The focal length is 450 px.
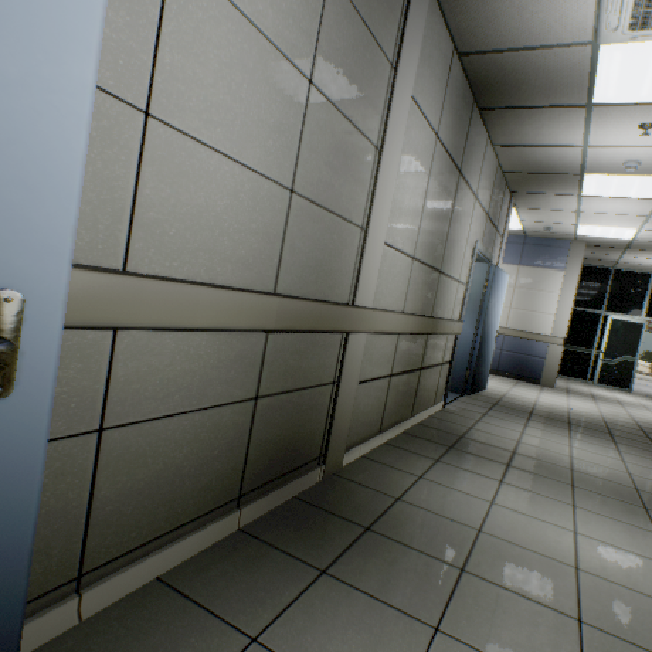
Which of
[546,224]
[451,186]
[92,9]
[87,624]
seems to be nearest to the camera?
[92,9]

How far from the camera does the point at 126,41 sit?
1.26 m

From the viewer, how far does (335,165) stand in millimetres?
2367

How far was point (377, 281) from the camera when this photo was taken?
3.19 meters

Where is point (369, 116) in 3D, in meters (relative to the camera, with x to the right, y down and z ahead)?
(0.25, -1.19, 2.60)

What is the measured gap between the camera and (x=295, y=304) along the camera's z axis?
86.7 inches

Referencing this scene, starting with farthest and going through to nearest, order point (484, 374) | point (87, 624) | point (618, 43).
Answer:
point (484, 374) > point (618, 43) > point (87, 624)

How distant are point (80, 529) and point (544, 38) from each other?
13.4ft

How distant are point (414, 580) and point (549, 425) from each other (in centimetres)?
468

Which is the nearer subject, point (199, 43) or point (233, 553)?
point (199, 43)

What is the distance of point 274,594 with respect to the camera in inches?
69.4

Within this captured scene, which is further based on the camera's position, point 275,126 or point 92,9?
point 275,126

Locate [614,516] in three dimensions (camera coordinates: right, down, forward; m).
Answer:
(2.04, 1.35, 3.21)

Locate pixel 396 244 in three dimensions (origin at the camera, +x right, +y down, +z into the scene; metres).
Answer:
(0.52, -0.60, 3.37)

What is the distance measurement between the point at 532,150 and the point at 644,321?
920cm

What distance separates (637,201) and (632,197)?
226 mm

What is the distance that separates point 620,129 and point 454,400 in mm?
3789

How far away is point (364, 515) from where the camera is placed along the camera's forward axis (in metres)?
2.55

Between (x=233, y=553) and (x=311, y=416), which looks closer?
(x=233, y=553)

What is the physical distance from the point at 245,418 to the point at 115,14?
5.09ft

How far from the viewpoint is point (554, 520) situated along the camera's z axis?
2951 mm

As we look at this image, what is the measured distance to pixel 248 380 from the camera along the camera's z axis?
2059 millimetres

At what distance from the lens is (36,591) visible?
1327mm
